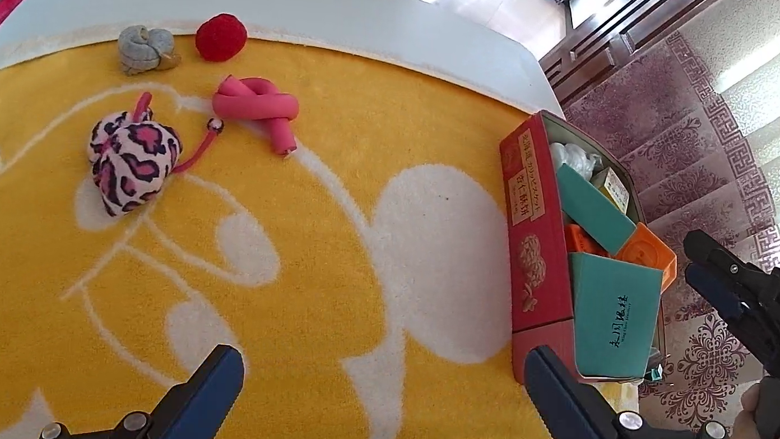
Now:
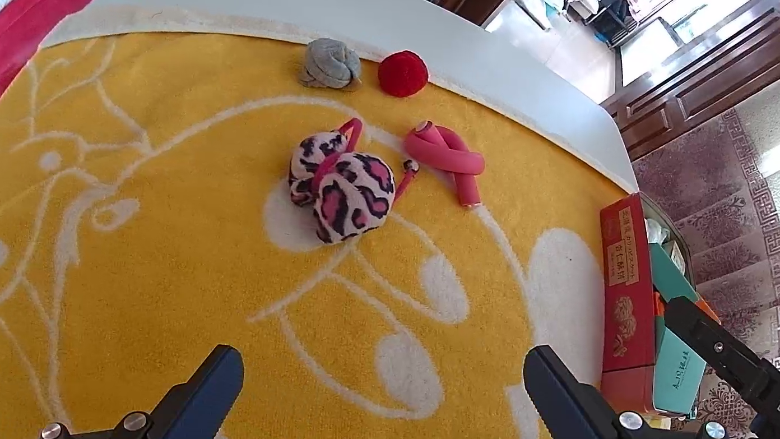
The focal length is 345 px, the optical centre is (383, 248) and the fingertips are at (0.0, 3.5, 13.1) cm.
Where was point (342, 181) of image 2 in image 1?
[111, 153]
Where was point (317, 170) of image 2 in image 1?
[102, 150]
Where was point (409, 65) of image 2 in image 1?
[218, 27]
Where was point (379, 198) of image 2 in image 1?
[143, 162]
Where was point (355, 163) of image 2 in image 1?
[122, 133]
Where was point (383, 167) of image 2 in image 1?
[154, 131]
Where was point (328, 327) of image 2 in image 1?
[120, 298]
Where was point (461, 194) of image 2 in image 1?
[274, 142]
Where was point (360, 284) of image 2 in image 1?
[150, 253]
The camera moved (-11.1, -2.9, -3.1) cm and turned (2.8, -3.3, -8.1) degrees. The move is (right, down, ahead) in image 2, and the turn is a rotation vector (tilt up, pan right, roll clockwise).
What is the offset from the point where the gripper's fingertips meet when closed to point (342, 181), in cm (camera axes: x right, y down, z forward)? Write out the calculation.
Match in image 1: (111, 153)
Lens distortion: too large to triangulate
Depth by eye ≈ 18.3 cm
Right of the camera = (x - centre x) · depth / focal length = (342 - 383) · 18.3 / 345 = -2.2 cm
Down from the camera = (y - centre y) · depth / focal length = (181 - 248) · 18.3 / 345 = -3.6 cm
From the fingertips = (right, down, depth) - fingertips = (-2.2, -3.6, 18.3) - (0.0, 3.5, 13.1) = (-2.2, -7.1, 5.2) cm
If I closed now, would that point be between the fingertips? no
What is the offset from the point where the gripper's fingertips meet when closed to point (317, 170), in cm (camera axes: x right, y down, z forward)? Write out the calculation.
Match in image 1: (102, 150)
Lens distortion: too large to triangulate
Depth by eye ≈ 18.9 cm
Right of the camera ≈ -3.7 cm
Down from the camera ≈ -4.4 cm
From the fingertips = (right, down, depth) - fingertips = (-3.7, -4.4, 18.9) - (0.0, 3.5, 13.1) = (-3.7, -7.9, 5.8) cm
If I closed now, would that point be between the fingertips? no
